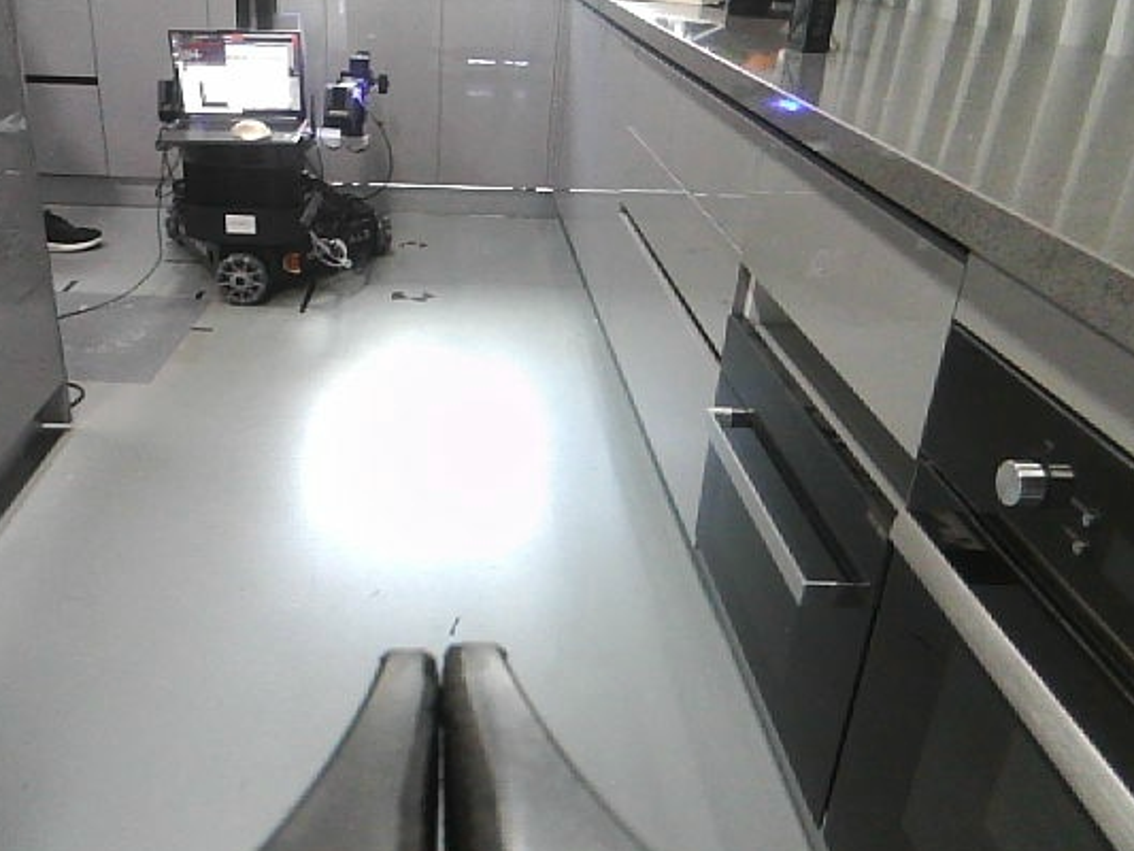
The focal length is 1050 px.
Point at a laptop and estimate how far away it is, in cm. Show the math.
Position in the image: (237, 73)
Edges: (179, 86), (303, 86)
Span in pixels = 303 - 179 = 124 px
Real span ≈ 34.3 cm
Distance from the camera = focal length · real span / span in pixels = 1050 · 34.3 / 124 = 290.4 cm
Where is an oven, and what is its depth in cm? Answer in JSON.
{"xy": [984, 818], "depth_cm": 80.5}
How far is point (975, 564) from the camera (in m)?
0.81
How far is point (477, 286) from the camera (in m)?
3.16
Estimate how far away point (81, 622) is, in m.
1.64
